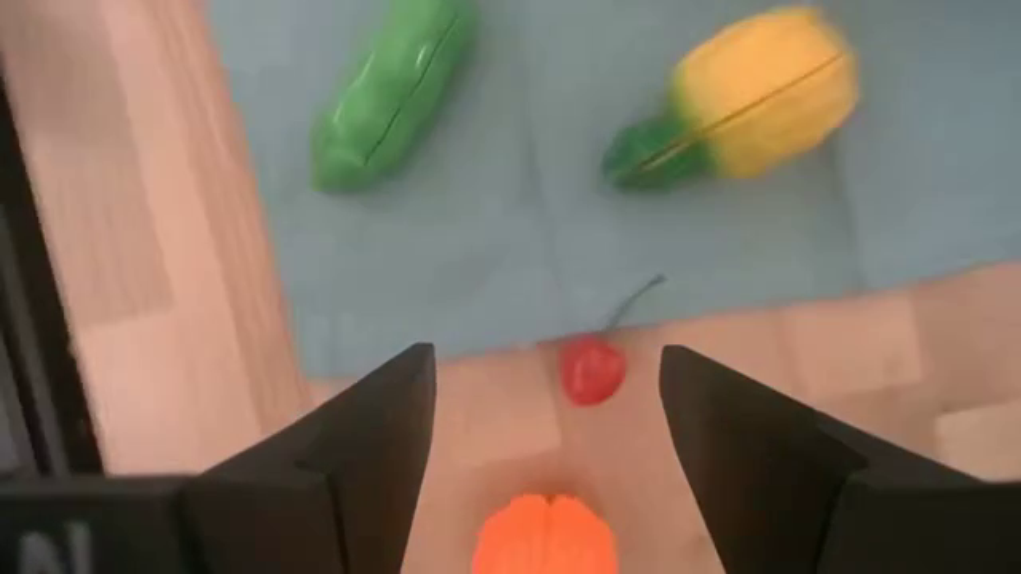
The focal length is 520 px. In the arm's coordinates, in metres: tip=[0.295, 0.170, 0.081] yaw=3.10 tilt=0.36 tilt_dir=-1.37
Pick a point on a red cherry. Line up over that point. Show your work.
Red cherry: pixel (591, 370)
Spot straight below the gripper: (558, 330)
Error right in the image ~ 0.012 m
Error up in the image ~ -0.013 m
Image right, in the arm's axes = (cos(yaw), sin(yaw)) = (cos(3.10), sin(3.10)) = (-0.999, 0.042)
Image up, in the arm's axes = (-sin(yaw), cos(yaw)) = (-0.042, -0.999)
Move = error right * image right + error up * image up = 0.012 * (-0.999, 0.042) + (-0.013) * (-0.042, -0.999) = (-0.011, 0.013) m
Goal = tip + move = (0.295, 0.170) + (-0.011, 0.013) = (0.284, 0.183) m
Length of the move = sqrt((-0.011)**2 + 0.013**2) = 0.017 m
Lined up already (within 0.02 m)? 0.017 < 0.02, so yes
